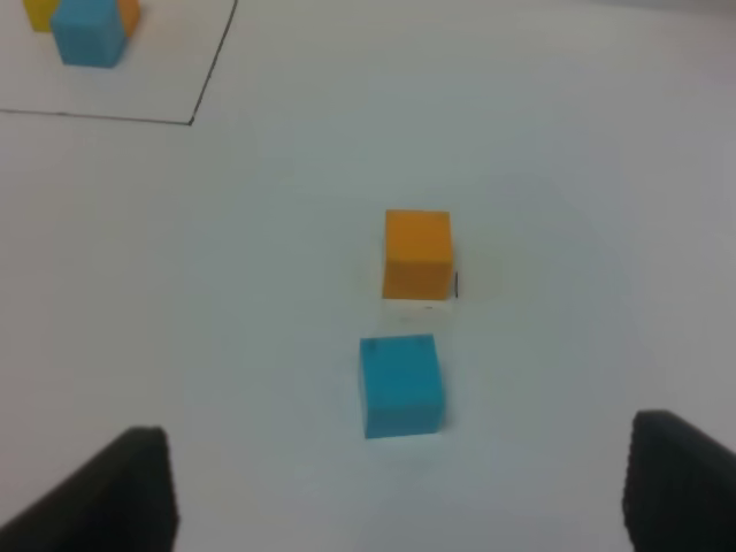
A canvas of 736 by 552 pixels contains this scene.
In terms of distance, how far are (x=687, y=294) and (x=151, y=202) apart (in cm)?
36.2

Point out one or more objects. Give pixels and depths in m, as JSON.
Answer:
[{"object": "light blue block", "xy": [401, 385], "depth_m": 0.358}, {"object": "orange block", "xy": [416, 254], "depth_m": 0.408}]

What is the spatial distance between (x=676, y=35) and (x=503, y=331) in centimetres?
38.3

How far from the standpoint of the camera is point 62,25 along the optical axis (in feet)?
1.796

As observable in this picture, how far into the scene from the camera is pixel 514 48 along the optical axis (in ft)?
2.019

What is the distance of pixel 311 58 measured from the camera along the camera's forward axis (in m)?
0.601

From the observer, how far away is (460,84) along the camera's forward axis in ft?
1.908

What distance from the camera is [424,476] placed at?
36.4 cm

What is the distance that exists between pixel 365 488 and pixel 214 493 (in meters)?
0.077

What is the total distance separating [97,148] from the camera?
1.710ft

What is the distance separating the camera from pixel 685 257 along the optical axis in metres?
0.464

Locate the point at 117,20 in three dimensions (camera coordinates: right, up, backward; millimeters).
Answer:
(-203, 213, -574)

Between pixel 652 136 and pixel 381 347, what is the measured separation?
1.022 feet

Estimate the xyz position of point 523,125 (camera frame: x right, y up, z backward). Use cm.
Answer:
(12.5, 12.2, -54.8)

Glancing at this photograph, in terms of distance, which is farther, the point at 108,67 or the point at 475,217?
the point at 108,67

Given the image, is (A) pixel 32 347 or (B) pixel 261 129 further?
(B) pixel 261 129

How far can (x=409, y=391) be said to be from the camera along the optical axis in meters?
0.356
